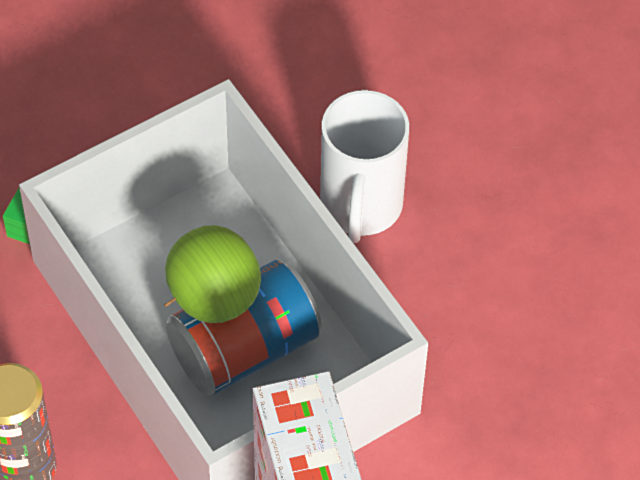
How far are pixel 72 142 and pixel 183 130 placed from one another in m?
0.15

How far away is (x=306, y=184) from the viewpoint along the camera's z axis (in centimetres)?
181.6

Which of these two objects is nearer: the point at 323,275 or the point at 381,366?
the point at 381,366

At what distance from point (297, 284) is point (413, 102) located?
0.886 ft

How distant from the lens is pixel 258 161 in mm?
1877

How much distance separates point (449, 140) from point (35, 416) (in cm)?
49.4

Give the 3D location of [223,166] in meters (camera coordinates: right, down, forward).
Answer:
(-0.085, -0.065, 1.958)

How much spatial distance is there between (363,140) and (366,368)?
277 millimetres

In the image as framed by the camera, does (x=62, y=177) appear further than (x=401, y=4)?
No

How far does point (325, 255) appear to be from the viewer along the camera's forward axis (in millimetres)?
1837

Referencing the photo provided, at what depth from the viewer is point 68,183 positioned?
1836 millimetres

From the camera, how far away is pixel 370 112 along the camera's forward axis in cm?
189.6

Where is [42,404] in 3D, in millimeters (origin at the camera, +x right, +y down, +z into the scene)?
(-213, 126, 1705)

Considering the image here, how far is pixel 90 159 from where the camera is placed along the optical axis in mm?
1828

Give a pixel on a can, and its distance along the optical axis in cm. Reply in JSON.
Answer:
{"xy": [247, 334], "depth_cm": 179.9}

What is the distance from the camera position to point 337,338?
187.5cm

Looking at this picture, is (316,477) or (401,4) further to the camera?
(401,4)

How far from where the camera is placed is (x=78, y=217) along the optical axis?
188.5 cm
